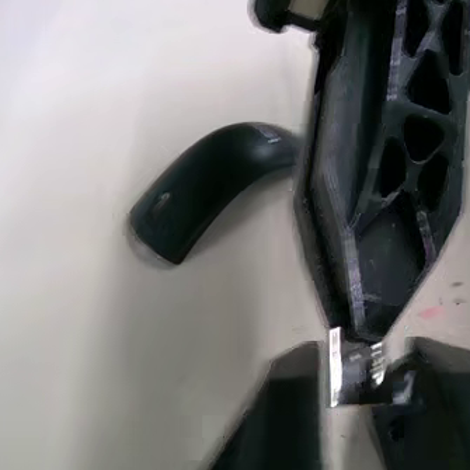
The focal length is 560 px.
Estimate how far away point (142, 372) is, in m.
0.254
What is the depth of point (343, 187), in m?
0.089
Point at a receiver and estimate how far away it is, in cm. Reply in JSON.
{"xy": [354, 369], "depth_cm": 9.4}
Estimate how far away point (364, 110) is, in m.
0.092
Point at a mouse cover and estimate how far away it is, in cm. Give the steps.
Position in the image: (208, 190)
Opposite edges: (141, 243), (275, 126)
Size in the image = sqrt((275 - 141)^2 + (243 - 126)^2) = 178 px
Real size: about 9.6 cm
Distance = focal length * real size / size in the image = 560 * 9.6 / 178 = 30.2 cm
